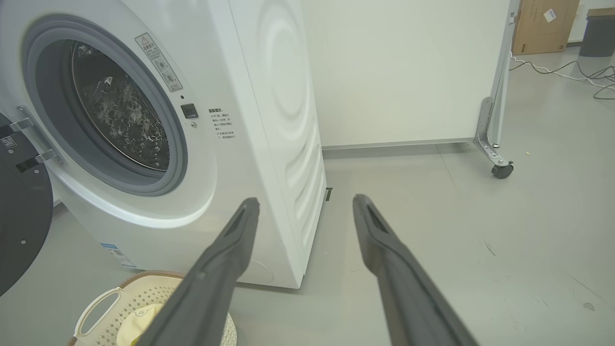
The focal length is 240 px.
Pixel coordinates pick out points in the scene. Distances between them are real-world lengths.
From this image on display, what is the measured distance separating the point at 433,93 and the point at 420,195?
1.248 feet

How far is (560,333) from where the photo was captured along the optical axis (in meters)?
0.42

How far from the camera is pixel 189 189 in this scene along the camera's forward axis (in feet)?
1.54

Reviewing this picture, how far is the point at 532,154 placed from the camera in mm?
885

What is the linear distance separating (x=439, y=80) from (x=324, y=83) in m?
0.41

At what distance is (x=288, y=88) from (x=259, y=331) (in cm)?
53.1

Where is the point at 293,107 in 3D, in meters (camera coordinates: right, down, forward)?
(-0.029, -0.142, 0.521)

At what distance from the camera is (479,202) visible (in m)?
0.74

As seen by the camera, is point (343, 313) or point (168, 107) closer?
point (168, 107)

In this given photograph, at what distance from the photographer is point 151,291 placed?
552mm

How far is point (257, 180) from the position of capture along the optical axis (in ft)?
1.29

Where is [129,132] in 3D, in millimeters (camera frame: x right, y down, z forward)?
(-405, -92, 537)

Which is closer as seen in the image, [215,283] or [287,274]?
[215,283]

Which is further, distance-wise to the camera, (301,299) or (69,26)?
(301,299)

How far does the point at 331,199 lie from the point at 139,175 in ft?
1.91

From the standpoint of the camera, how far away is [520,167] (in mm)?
838

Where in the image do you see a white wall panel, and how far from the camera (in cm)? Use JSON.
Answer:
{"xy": [408, 72], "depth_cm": 84.2}

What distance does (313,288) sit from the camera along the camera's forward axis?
0.59 meters
